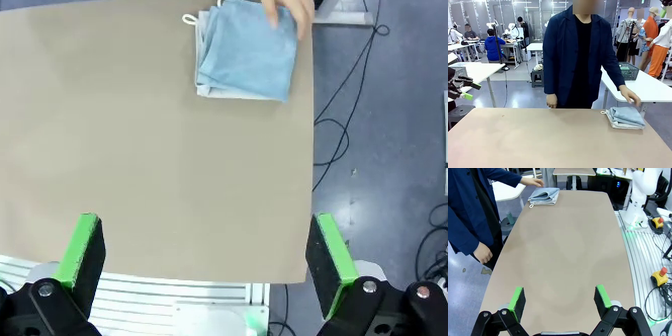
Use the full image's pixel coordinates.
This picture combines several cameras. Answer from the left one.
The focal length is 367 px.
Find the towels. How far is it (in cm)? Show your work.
Position in the image: (246, 57)
Endpoints: (196, 45), (297, 51)
Size in pixels = √((297 - 196)² + (51 - 45)²) = 101 px
Actual size ≈ 20.2 cm
Distance from the camera = focal length · actual size / size in pixels = 367 · 20.2 / 101 = 73.4 cm
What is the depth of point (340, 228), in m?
1.541
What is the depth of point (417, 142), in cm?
151.0
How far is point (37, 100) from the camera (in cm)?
77.3
